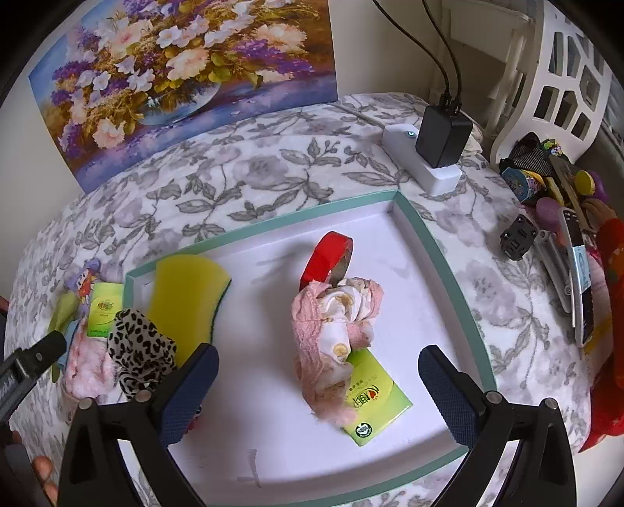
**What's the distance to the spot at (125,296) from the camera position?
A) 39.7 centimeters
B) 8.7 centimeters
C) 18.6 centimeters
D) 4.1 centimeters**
C)

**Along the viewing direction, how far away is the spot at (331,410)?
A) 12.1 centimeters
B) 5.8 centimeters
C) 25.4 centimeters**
A)

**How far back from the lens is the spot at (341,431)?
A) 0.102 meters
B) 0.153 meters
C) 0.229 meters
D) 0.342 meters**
B)

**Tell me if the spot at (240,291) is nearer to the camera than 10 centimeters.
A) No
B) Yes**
A)

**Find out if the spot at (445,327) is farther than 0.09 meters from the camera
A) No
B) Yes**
B)

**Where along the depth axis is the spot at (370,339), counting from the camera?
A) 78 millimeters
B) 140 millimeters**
B)

